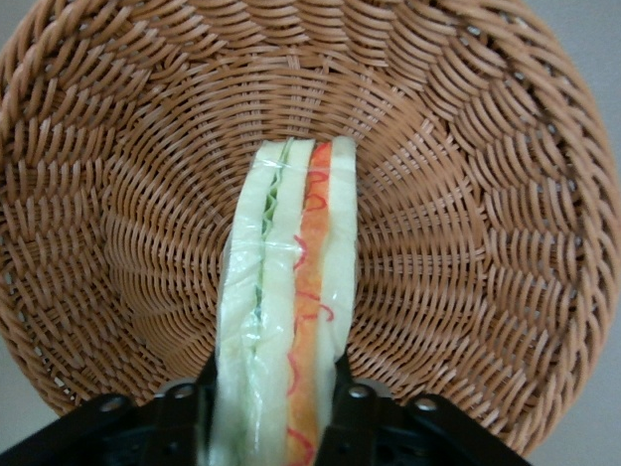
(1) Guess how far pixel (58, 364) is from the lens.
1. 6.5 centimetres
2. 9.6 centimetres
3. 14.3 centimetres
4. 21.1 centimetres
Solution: 4
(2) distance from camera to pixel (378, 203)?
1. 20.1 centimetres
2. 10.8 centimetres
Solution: 1
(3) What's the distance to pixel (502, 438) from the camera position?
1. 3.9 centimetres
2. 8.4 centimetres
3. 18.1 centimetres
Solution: 3
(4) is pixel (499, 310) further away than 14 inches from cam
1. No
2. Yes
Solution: 1
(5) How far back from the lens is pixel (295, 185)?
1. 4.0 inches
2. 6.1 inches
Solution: 2
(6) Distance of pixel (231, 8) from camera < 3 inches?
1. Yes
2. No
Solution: 2
